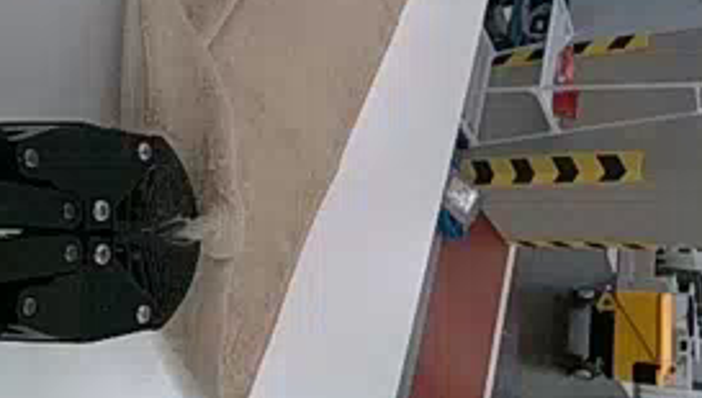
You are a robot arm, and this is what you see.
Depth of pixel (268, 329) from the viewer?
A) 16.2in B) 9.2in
A
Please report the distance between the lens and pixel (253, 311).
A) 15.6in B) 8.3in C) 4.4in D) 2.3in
A
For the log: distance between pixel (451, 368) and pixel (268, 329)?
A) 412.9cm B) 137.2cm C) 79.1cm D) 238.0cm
D
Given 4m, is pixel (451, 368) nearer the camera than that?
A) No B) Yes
B
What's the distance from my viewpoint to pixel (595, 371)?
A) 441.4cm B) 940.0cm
A
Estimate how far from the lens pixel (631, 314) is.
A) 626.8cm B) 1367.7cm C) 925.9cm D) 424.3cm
D
